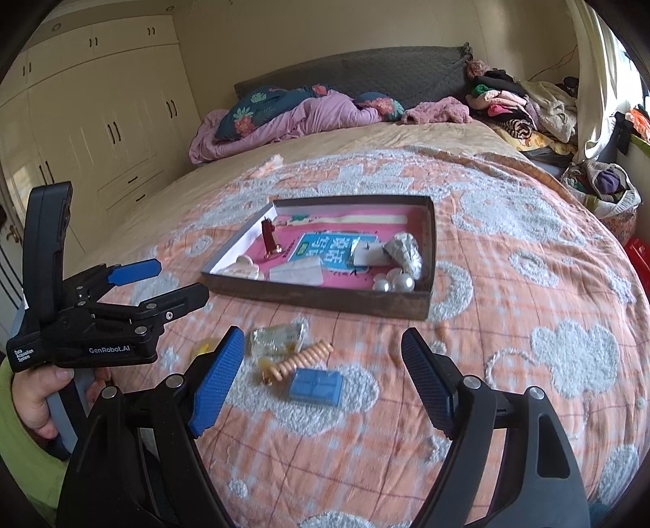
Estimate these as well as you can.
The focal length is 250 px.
What depth would a depth sensor at the camera report for the spot at (282, 241)? Reply in plain English. -> It's about 41.6cm away.
Depth to the spot at (426, 468), please. Reply in plain English. -> Approximately 13.1cm.
What's the depth of the spot at (168, 199) in this frame? Reply in plain English. -> Estimated at 99.4cm.
From where the camera stands, is the spot at (426, 106) or the spot at (312, 272) closer? Reply in plain English. -> The nearer one is the spot at (312, 272).
Which sits in front relative to the camera, the spot at (451, 353) or the spot at (293, 162)? Reply in plain English. -> Should be the spot at (451, 353).
Please give distance of the spot at (282, 241) from the spot at (451, 353). Reply in plain English. -> They're about 31.2cm apart.
